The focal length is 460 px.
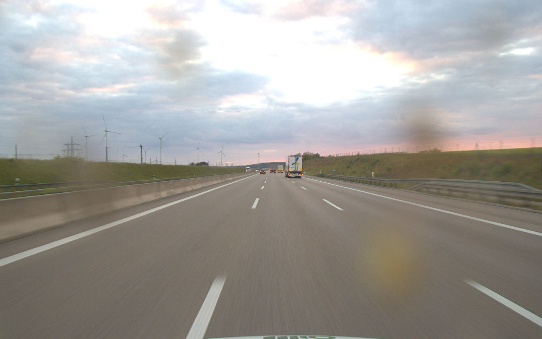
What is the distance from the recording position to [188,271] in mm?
6781

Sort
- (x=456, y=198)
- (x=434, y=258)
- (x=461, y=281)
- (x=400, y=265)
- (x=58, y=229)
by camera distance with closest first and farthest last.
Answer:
(x=461, y=281), (x=400, y=265), (x=434, y=258), (x=58, y=229), (x=456, y=198)

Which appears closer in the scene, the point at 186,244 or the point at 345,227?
the point at 186,244

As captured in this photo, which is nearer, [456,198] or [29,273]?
[29,273]

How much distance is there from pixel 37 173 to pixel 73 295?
187ft

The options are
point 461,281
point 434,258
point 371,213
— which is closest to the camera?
point 461,281

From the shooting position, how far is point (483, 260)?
7.78 metres

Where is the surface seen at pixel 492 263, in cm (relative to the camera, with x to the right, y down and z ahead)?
(364, 154, 763)

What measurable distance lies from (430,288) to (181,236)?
6.16 meters

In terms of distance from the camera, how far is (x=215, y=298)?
5479 mm

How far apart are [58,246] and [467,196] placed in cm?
2089

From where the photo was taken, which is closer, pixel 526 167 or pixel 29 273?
pixel 29 273

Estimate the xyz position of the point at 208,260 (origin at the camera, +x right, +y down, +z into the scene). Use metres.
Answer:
(-1.13, 1.49, 7.63)

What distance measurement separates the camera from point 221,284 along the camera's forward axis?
239 inches

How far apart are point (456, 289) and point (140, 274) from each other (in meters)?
4.35

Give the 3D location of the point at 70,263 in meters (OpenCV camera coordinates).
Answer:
(-3.31, 1.49, 7.35)

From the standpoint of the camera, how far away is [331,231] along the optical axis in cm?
1122

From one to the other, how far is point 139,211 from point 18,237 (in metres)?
6.74

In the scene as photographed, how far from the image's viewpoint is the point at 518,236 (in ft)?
35.1

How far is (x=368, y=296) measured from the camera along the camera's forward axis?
552 cm

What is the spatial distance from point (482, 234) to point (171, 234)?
7391 mm

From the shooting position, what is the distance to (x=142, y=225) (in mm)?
12479

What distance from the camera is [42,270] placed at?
6966 millimetres
